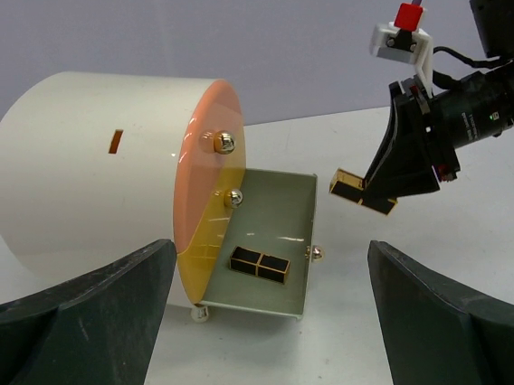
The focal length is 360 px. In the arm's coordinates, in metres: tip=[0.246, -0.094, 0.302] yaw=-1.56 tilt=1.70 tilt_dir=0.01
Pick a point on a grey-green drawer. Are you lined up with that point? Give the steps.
Grey-green drawer: pixel (271, 205)
Where the gripper would land if it went straight down: below the picture
Gap right in the picture ≈ -0.001 m
Gap up in the picture ≈ 0.261 m
Picture right, in the arm's axes = (cos(yaw), sin(yaw)) = (cos(-1.56), sin(-1.56)) = (0.011, -1.000)
Picture up, in the arm's axes = (-sin(yaw), cos(yaw)) = (1.000, 0.011)
Move = gap right * picture right + gap up * picture up = -0.001 * (0.011, -1.000) + 0.261 * (1.000, 0.011) = (0.261, 0.004) m
Target = tip + move = (0.246, -0.094) + (0.261, 0.004) = (0.507, -0.090) m
Length of the move = sqrt(0.261^2 + 0.004^2) = 0.261 m
Lined up (within 0.02 m)? 0.261 >= 0.02, so no
